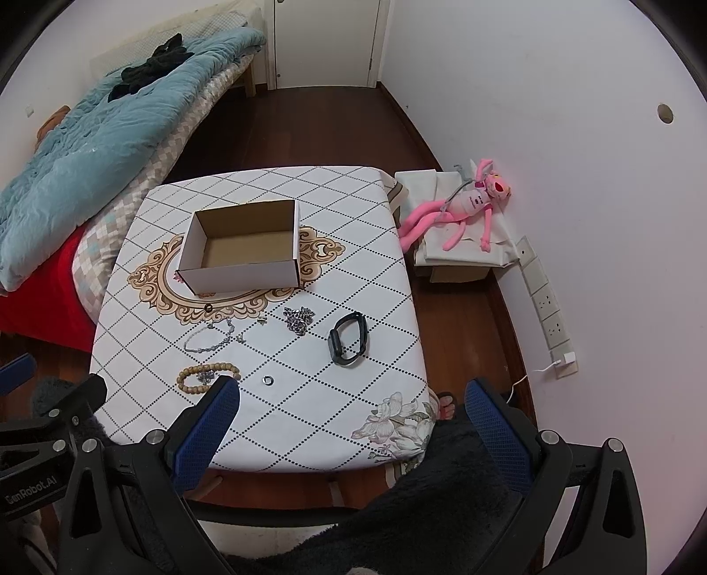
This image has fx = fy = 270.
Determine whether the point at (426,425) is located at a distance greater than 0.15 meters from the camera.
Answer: yes
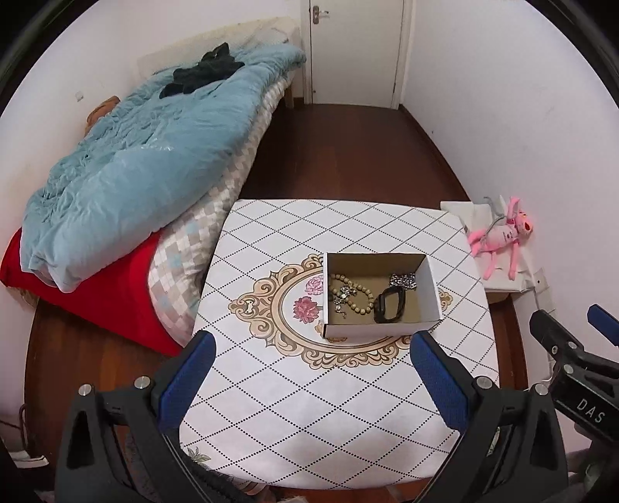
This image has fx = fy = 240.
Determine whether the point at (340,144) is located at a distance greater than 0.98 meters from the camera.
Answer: yes
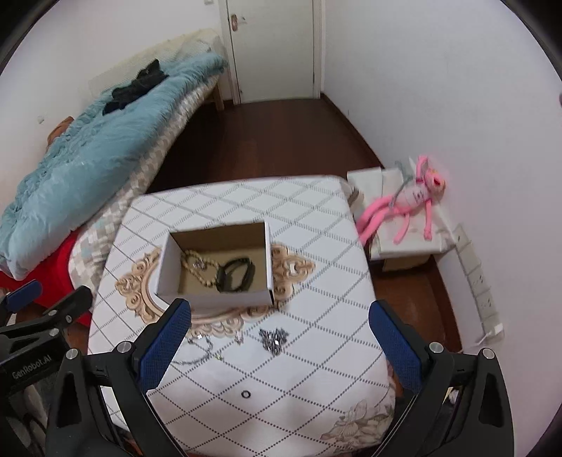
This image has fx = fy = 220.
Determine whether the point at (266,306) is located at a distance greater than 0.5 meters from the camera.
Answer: no
